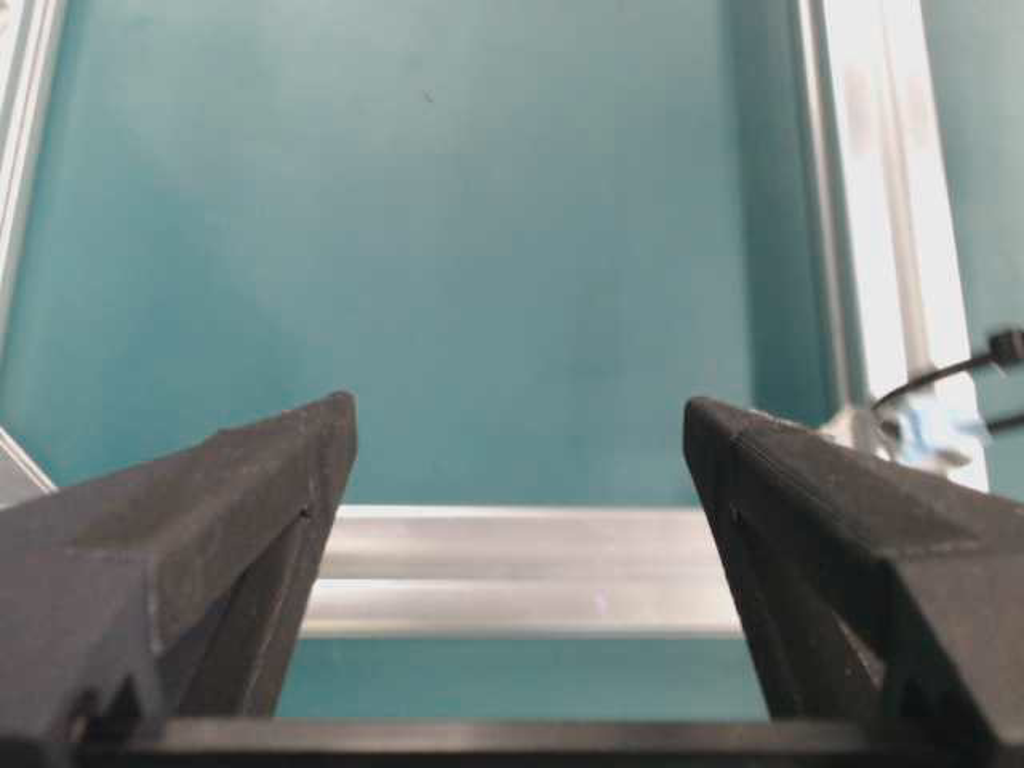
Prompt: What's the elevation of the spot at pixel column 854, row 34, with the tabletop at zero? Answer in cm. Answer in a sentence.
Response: Measured up from the tabletop, the spot at pixel column 854, row 34 is at 2.2 centimetres.

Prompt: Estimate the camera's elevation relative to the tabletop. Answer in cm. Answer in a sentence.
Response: The camera is 28.1 centimetres above the tabletop.

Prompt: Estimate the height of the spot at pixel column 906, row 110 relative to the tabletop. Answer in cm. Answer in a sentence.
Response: The spot at pixel column 906, row 110 is 2.2 centimetres above the tabletop.

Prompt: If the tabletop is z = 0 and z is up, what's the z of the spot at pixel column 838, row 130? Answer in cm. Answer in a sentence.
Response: Relative to the tabletop, the height of the spot at pixel column 838, row 130 is 2.1 centimetres.

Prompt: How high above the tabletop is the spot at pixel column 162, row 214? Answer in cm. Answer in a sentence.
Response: The spot at pixel column 162, row 214 is 0.0 centimetres above the tabletop.

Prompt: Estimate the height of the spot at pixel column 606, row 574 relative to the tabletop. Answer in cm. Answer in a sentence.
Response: The spot at pixel column 606, row 574 is 2.4 centimetres above the tabletop.

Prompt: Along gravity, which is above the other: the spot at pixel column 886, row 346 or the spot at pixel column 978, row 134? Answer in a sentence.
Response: The one that's higher is the spot at pixel column 886, row 346.

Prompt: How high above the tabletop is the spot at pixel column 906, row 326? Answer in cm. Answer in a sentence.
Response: The spot at pixel column 906, row 326 is 2.8 centimetres above the tabletop.

